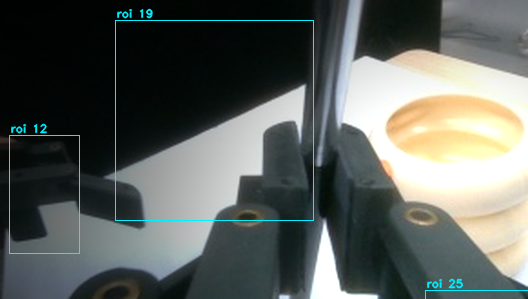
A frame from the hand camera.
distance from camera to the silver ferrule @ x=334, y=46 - 7 centimeters.
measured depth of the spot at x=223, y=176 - 41 centimeters.
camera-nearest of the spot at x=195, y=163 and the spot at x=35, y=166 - The spot at x=35, y=166.
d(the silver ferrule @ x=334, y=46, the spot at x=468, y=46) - 227 centimeters.
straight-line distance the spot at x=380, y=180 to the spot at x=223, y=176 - 34 centimeters.
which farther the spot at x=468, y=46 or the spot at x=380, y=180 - The spot at x=468, y=46.
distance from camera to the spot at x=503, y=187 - 20 centimeters.
